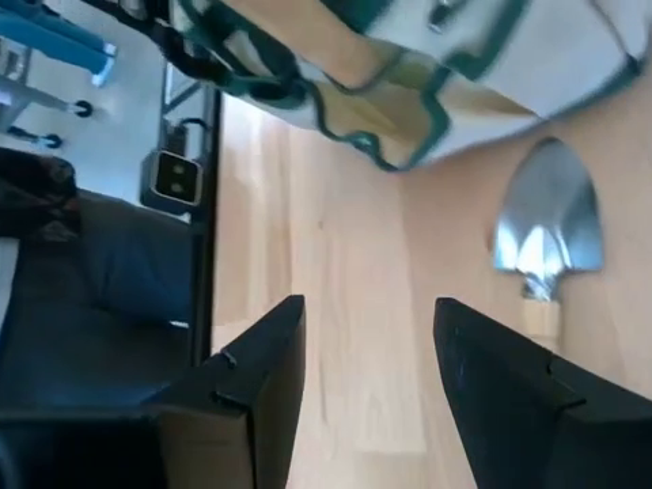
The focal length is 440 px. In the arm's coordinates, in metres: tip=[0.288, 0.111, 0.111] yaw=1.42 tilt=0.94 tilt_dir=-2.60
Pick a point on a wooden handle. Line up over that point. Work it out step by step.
Wooden handle: pixel (542, 326)
Where the gripper would land: (538, 345)
Offset right in the picture ≈ 0.006 m
Offset up in the picture ≈ 0.008 m
Picture right, in the arm's axes = (cos(yaw), sin(yaw)) = (cos(1.42), sin(1.42)) = (0.150, 0.989)
Picture up, in the arm's axes = (-sin(yaw), cos(yaw)) = (-0.989, 0.150)
Move = offset right × picture right + offset up × picture up = 0.006 × (0.150, 0.989) + 0.008 × (-0.989, 0.150) = (-0.007, 0.007) m
New position = tip + move = (0.288, 0.111) + (-0.007, 0.007) = (0.281, 0.118) m
Distance to move = √((-0.007)² + 0.007²) = 0.010 m
Lined up to begin with (within 0.02 m)? 0.010 < 0.02, so yes
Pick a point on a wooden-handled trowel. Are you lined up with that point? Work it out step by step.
Wooden-handled trowel: pixel (548, 246)
Where the gripper would land: (538, 345)
Offset right in the picture ≈ 0.011 m
Offset up in the picture ≈ 0.044 m
Picture right, in the arm's axes = (cos(yaw), sin(yaw)) = (cos(1.42), sin(1.42)) = (0.150, 0.989)
Picture up, in the arm's axes = (-sin(yaw), cos(yaw)) = (-0.989, 0.150)
Move = offset right × picture right + offset up × picture up = 0.011 × (0.150, 0.989) + 0.044 × (-0.989, 0.150) = (-0.042, 0.017) m
New position = tip + move = (0.288, 0.111) + (-0.042, 0.017) = (0.246, 0.128) m
Distance to move = √((-0.042)² + 0.017²) = 0.045 m
Lined up (within 0.02 m)? 0.045 ≥ 0.02, so no
